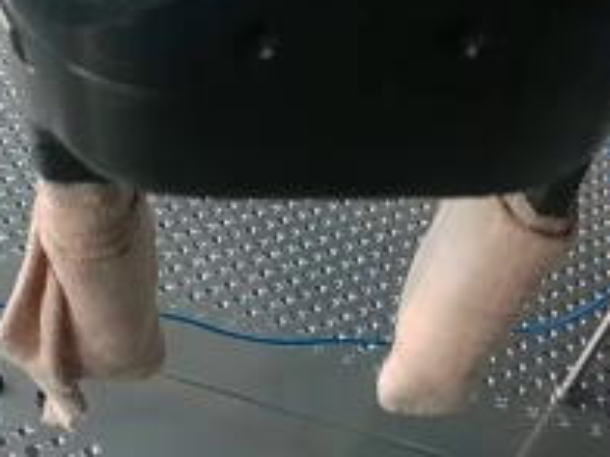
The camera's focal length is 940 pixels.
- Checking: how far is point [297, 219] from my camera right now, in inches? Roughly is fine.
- 28 inches
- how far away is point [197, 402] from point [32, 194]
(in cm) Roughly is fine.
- 21 centimeters
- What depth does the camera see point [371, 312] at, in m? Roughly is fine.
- 0.64 meters
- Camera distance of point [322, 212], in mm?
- 712 millimeters
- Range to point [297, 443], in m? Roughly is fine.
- 0.55 meters
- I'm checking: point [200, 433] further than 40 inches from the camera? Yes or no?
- no
